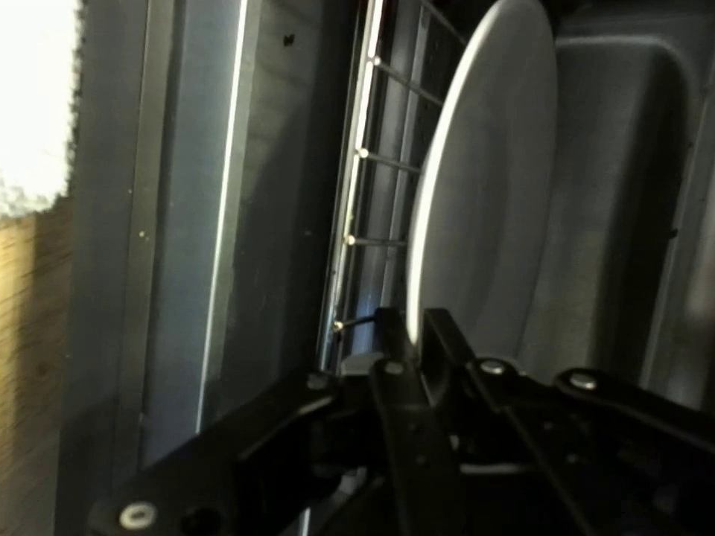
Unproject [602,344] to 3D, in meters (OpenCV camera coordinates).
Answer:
(0.142, 0.045, 0.332)

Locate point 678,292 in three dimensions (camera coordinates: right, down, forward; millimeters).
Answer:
(105, 8, 190)

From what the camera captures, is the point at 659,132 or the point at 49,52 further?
the point at 659,132

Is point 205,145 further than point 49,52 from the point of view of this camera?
Yes

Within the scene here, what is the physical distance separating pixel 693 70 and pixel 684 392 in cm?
18.4

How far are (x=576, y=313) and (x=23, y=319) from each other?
0.29 metres

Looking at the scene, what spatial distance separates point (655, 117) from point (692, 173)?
0.13 m

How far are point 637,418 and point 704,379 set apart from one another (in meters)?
0.09

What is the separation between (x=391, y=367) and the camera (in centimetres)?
12.8

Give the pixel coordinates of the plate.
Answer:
[493,164]

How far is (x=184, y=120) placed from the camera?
16.4 cm

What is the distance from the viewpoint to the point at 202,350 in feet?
0.56

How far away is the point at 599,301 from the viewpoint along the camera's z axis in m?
0.33

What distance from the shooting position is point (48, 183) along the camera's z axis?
12.9cm

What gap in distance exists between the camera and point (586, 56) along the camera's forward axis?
313 mm

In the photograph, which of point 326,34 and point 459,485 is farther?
point 326,34

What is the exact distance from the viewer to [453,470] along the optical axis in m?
0.09

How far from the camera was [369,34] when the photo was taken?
14.8cm

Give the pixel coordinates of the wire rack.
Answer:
[362,153]
